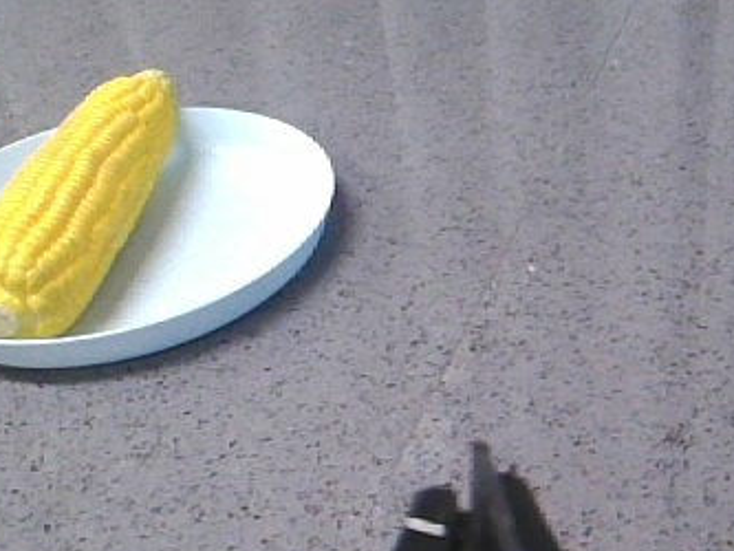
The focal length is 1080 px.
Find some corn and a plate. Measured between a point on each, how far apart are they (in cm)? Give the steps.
Corn: pixel (29, 267), depth ≈ 39.2 cm
Plate: pixel (230, 228), depth ≈ 47.2 cm
Offset across the image ≈ 5.8 cm
Depth offset = 47.2 − 39.2 = 8.0 cm
Straight-line distance = √(offset across the image² + depth offset²) = √(5.8² + 8.0²) = 9.9 cm
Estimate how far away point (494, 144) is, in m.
0.526
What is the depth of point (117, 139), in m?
0.460
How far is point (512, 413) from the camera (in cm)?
36.5
